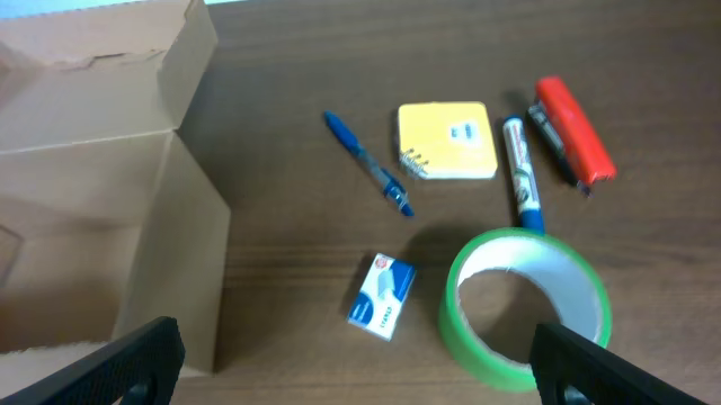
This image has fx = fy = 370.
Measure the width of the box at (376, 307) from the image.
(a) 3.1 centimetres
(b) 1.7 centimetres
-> (a) 3.1 centimetres
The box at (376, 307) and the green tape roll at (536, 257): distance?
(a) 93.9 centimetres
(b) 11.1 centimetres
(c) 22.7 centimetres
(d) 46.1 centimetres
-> (b) 11.1 centimetres
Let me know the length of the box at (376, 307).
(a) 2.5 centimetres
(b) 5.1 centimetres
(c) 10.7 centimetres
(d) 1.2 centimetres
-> (b) 5.1 centimetres
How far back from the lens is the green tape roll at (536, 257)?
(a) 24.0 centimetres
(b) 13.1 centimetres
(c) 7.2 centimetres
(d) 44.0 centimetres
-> (a) 24.0 centimetres
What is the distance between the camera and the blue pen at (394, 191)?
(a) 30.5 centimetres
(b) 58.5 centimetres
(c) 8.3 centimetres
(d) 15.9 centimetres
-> (a) 30.5 centimetres
